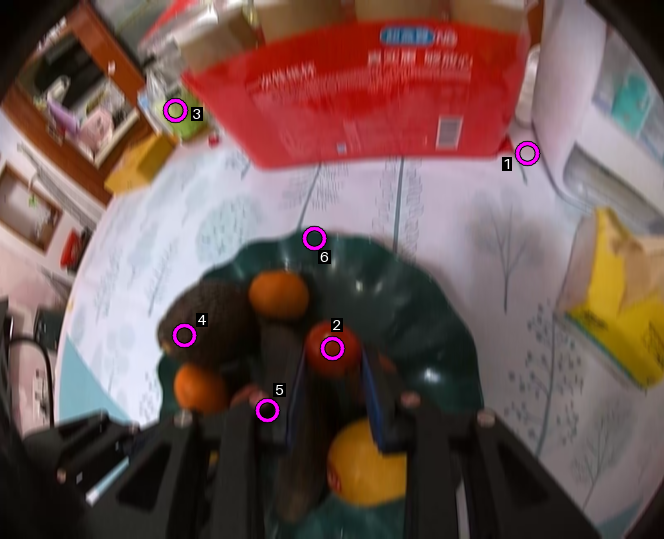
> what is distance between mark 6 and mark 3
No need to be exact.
0.35 m
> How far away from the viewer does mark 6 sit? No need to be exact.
0.18 m
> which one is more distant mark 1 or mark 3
Mark 3
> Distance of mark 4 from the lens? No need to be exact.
0.13 m
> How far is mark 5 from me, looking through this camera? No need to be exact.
0.08 m
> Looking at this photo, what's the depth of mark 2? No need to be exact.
0.12 m
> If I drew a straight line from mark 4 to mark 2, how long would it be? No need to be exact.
0.09 m
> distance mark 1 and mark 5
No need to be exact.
0.33 m
